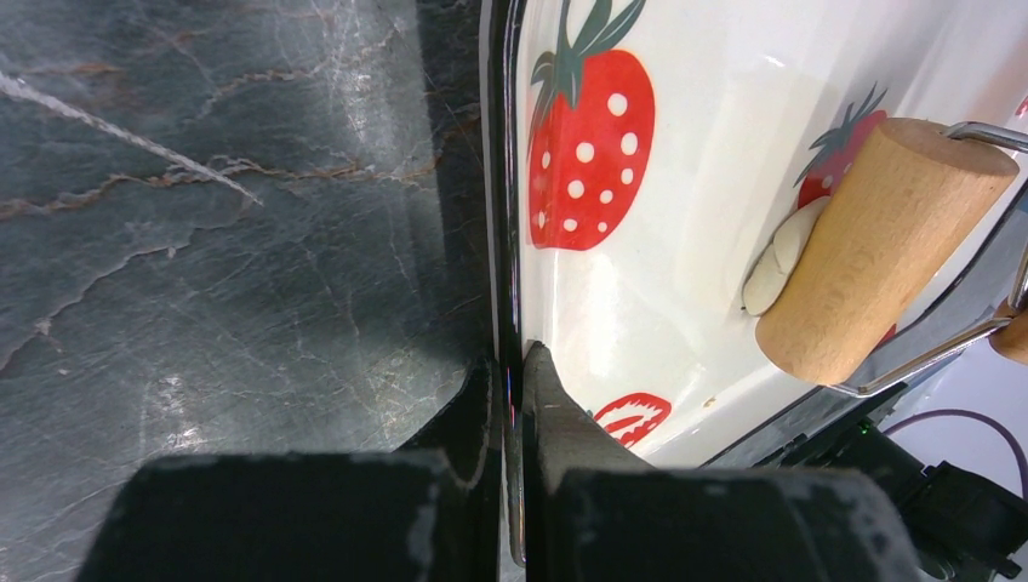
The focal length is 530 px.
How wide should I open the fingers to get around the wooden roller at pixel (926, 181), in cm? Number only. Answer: 4.1
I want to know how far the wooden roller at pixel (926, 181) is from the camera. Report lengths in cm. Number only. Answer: 15.7
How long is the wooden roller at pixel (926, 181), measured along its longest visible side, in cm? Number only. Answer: 9.9
